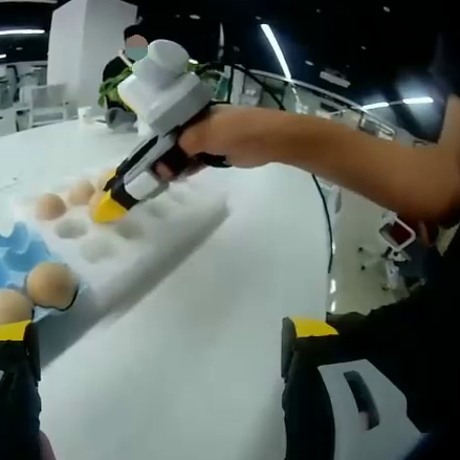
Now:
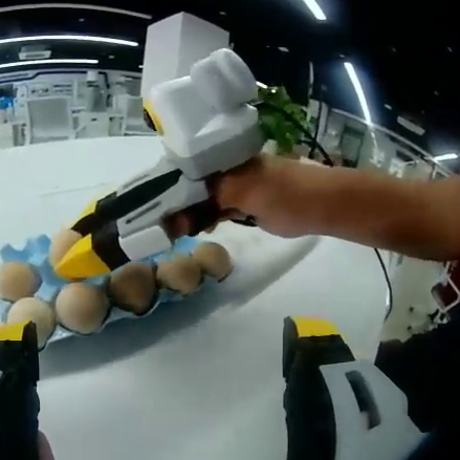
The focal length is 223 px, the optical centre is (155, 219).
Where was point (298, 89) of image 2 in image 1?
[209, 53]
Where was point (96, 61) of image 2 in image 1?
[5, 55]
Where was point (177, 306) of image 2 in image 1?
hidden
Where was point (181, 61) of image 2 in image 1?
[86, 41]
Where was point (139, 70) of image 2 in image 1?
[46, 58]
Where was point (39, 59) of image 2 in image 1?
out of view
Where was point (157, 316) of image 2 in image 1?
hidden
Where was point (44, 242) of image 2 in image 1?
out of view
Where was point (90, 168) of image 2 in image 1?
out of view
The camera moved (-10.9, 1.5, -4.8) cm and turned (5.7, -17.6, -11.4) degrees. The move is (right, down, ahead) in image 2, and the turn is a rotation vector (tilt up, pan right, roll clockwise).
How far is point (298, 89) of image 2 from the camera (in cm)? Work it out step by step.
In image 1: (209, 53)
Lens distortion: too large to triangulate
Depth by eye ≈ 309.5 cm
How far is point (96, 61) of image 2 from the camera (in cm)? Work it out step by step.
In image 1: (5, 55)
Lens distortion: too large to triangulate
Depth by eye ≈ 471.3 cm
